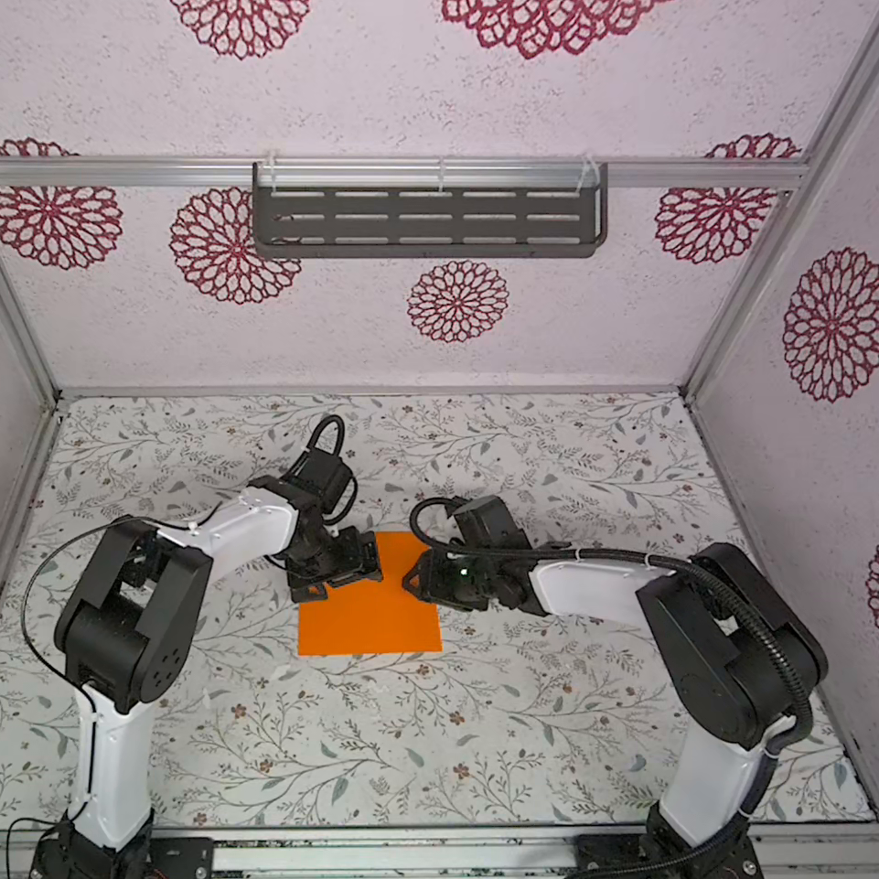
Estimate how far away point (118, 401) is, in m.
1.23
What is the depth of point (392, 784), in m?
0.82
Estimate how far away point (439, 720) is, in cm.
86.8
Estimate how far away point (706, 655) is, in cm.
49.9
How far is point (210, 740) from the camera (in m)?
0.85
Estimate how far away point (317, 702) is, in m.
0.88
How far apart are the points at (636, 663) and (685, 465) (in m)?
0.39
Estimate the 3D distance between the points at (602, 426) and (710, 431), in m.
0.22
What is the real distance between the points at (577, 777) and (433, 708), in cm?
18.8
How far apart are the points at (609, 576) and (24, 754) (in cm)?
72.5
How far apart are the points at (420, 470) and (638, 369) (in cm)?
47.7
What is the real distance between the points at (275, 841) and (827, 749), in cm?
69.1
